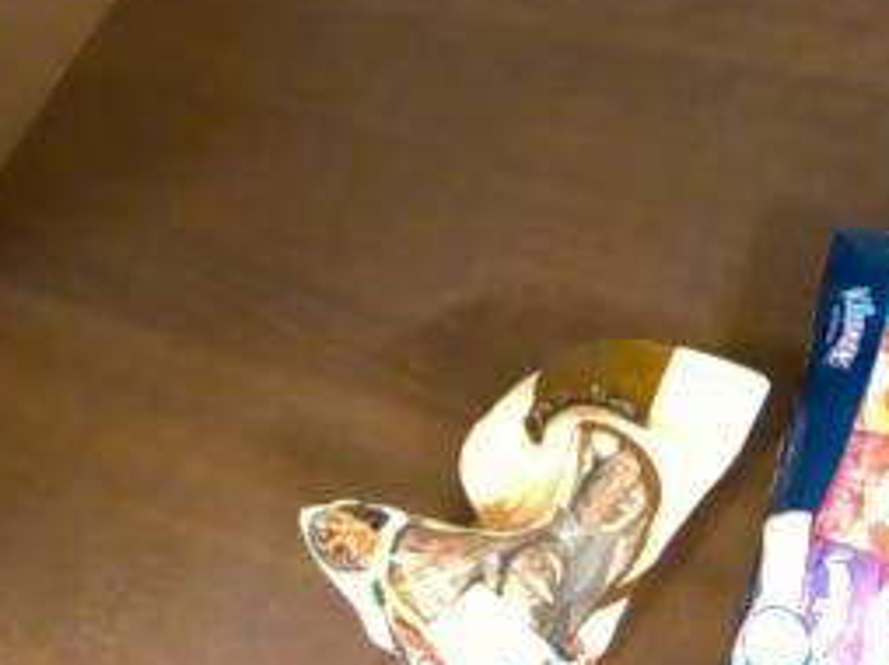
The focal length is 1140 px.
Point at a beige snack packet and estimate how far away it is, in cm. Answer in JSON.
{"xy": [600, 449], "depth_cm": 51.8}
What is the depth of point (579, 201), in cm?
65.9
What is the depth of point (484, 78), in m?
0.728
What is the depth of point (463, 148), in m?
0.695
